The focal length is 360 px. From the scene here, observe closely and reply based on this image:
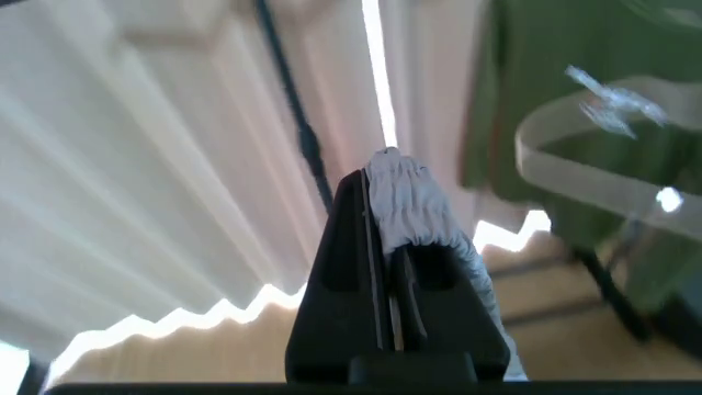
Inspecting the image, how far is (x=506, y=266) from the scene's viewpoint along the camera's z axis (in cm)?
121.7

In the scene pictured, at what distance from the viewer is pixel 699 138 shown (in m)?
0.52

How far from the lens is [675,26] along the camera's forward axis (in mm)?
444

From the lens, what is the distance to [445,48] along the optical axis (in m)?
0.67

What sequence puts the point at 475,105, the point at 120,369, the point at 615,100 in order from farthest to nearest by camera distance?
the point at 120,369 > the point at 475,105 > the point at 615,100

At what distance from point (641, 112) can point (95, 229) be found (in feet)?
3.61

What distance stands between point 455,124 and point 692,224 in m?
0.46

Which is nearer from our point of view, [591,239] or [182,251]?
[591,239]

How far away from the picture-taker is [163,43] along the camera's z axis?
0.54 meters

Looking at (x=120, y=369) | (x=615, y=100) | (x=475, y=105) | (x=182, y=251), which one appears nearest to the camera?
(x=615, y=100)

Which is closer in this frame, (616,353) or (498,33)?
(498,33)

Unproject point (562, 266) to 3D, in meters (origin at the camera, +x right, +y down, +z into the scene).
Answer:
(0.721, 0.233, 1.182)

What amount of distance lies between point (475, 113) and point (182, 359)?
1244 millimetres

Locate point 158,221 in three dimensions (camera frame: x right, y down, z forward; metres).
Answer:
(-0.443, 0.059, 0.847)

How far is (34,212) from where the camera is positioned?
77.2 centimetres

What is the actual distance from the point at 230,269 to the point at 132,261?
26.2cm

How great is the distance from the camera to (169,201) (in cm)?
81.1

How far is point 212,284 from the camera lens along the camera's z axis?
111.8 centimetres

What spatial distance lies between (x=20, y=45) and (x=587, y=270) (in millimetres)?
1484

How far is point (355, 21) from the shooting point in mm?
576

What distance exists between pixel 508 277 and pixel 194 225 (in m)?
0.99

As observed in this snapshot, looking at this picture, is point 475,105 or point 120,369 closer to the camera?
point 475,105

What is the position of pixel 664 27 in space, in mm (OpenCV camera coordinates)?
(404, -213, 452)
